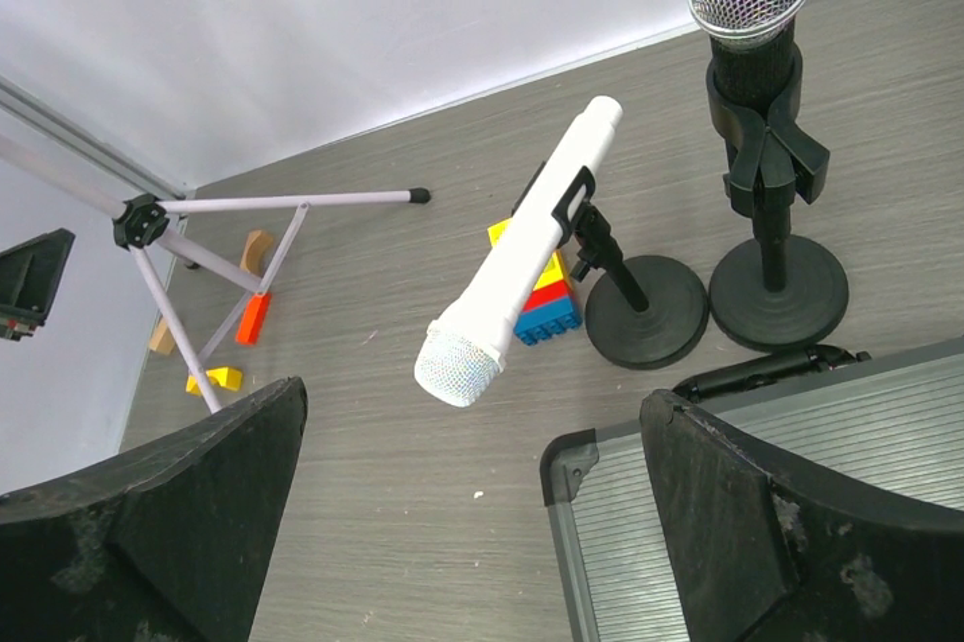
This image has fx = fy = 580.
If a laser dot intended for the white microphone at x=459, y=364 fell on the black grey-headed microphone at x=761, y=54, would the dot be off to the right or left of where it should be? Right
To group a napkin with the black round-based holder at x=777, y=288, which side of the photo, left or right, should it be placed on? Right
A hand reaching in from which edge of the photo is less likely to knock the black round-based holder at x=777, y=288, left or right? Left
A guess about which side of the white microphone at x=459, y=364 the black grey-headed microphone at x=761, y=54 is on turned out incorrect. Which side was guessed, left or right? Left
